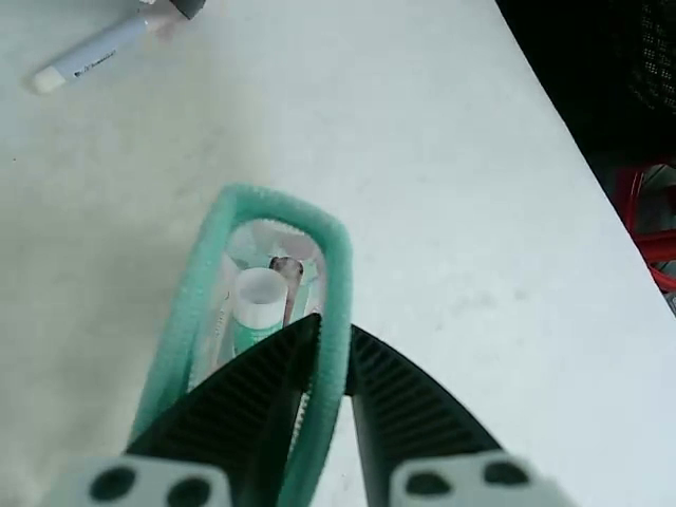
**How much greater is the camera distance to the spot at pixel x=435, y=339 than to the spot at pixel x=88, y=446? Answer in cm. A rough figure will do. Format: JSON**
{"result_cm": 7}

**closest to cam between the spot at pixel x=131, y=264 and the spot at pixel x=398, y=416? Format: JSON**
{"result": "spot at pixel x=398, y=416"}

**Compare the spot at pixel x=435, y=111 with the spot at pixel x=53, y=73: which one is closer to the camera? Format: JSON**
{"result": "spot at pixel x=53, y=73"}

